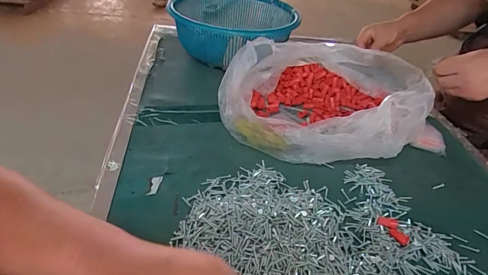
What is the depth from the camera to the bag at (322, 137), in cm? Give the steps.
Opposite edges: (217, 92), (433, 107)
Actual size across the view ≈ 37.8 cm
Size in pixels = √((433 - 217)² + (107 - 92)²) = 217 px
Focal length ≈ 360 px
Depth = focal length · actual size / size in pixels = 360 · 37.8 / 217 = 62.7 cm
